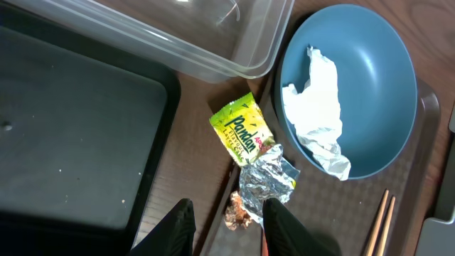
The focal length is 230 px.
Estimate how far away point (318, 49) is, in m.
0.297
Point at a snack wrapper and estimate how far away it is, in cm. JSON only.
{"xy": [239, 124], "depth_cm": 24.7}
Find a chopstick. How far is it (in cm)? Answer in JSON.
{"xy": [372, 242], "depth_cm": 33.3}
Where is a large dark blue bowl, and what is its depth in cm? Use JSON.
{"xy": [356, 38], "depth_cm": 30.3}
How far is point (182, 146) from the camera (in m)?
0.254
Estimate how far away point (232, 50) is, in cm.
27.0
